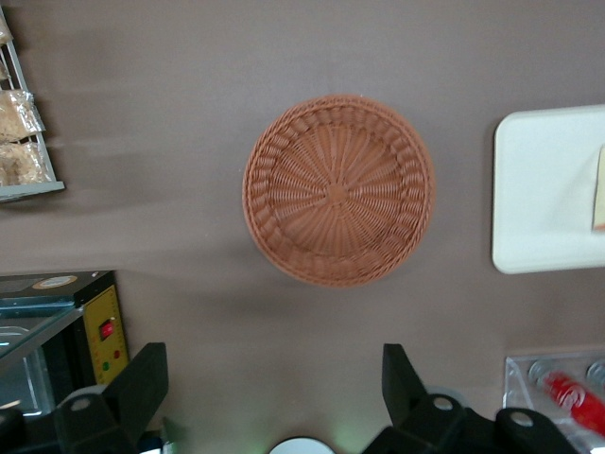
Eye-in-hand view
Q1. What's the camera's distance to the basket seen at <338, 189>?
A1. 59.9 cm

Q2. distance camera the tray seen at <543, 189>
A2. 60.6 cm

Q3. How far is the tray seen at <543, 189> to the basket seen at <338, 189>?
A3. 34.1 cm

Q4. How far from the camera would you say the point at <441, 232> is?
A4. 62.6 cm

Q5. Please tell me the depth of the point at <347, 179> as seen from the camera.
A5. 59.5 cm

Q6. How long would a straight line from the point at <422, 124> to the point at <52, 253> be?
A6. 66.8 cm

